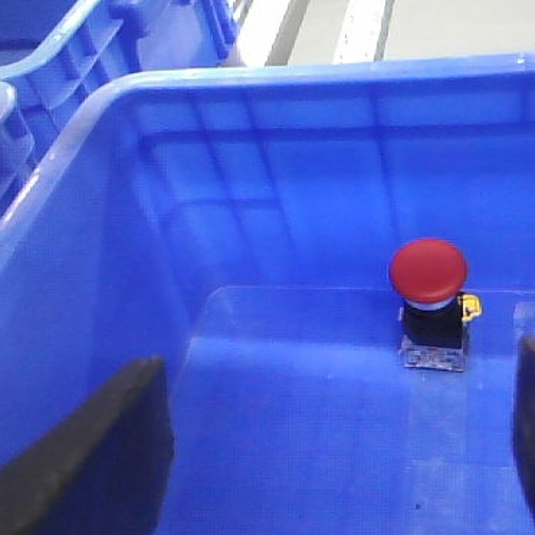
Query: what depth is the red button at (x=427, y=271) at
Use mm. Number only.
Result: 337
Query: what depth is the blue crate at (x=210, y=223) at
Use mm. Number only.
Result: 407
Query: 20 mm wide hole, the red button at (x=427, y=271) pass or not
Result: No.
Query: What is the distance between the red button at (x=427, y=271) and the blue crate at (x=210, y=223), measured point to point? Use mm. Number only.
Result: 138
